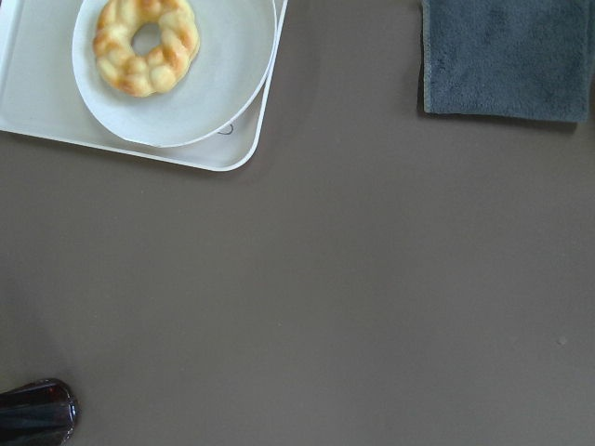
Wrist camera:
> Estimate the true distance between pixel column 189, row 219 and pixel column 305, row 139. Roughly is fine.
5 inches
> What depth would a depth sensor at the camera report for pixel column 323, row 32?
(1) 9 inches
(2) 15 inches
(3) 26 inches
2
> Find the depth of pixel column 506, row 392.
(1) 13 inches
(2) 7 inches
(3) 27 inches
1
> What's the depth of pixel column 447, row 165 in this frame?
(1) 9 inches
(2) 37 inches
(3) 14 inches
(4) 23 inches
3
